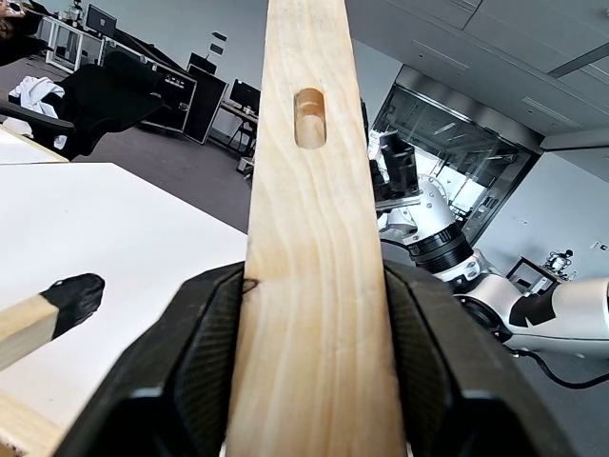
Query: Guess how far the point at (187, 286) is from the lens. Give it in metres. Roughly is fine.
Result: Roughly 0.07 metres from the viewpoint.
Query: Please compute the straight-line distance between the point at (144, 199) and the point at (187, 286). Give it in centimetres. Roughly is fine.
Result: 56 centimetres or so.
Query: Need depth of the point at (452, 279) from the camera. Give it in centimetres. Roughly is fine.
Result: Roughly 31 centimetres from the viewpoint.
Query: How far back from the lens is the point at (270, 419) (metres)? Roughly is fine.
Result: About 0.07 metres.
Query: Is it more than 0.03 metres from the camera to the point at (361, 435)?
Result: Yes
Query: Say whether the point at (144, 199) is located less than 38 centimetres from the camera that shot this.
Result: No
